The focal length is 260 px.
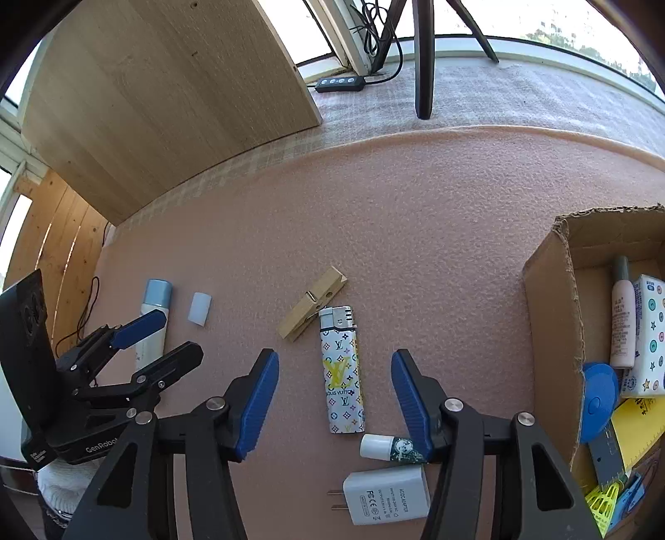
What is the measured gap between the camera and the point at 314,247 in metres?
0.20

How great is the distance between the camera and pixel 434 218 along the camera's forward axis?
16.6cm

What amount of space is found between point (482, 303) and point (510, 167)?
0.12m

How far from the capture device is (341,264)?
18.3 cm

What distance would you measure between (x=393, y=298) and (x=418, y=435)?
0.10m

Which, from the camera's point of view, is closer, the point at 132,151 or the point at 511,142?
the point at 511,142

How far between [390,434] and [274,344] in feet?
0.34

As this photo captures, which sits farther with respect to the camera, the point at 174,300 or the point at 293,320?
the point at 174,300

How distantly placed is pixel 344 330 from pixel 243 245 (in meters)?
0.13

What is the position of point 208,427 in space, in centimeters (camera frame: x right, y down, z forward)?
(-3.7, 4.2, 6.2)

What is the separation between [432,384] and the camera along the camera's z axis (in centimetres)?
8.6

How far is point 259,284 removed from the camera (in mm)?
206

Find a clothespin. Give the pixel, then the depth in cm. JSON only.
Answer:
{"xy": [313, 308], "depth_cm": 17.1}

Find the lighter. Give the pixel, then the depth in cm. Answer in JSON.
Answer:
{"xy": [342, 370], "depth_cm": 15.0}

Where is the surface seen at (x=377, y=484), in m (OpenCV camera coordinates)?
(0.024, 0.110, 0.111)

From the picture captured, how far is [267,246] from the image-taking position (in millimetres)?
215

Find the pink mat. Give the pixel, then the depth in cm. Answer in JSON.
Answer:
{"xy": [416, 233], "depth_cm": 16.8}

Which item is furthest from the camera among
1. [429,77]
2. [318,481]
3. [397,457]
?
[429,77]

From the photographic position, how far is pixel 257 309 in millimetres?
200

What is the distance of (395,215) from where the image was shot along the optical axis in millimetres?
178
